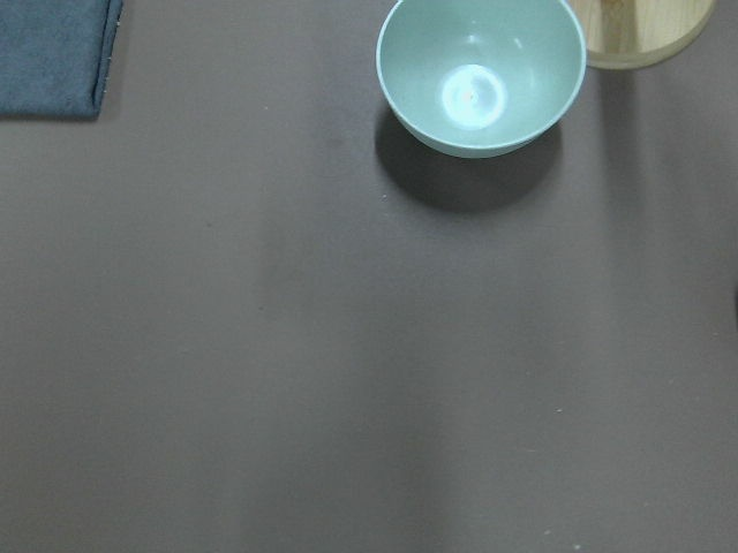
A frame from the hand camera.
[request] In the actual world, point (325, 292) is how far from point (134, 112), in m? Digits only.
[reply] 0.216
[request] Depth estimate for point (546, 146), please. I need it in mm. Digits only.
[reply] 388
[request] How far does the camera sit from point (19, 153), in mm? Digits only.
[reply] 427
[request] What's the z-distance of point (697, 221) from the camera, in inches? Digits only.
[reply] 14.4
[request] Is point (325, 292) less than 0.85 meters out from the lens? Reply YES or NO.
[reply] YES
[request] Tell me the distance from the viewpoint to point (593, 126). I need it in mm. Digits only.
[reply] 387
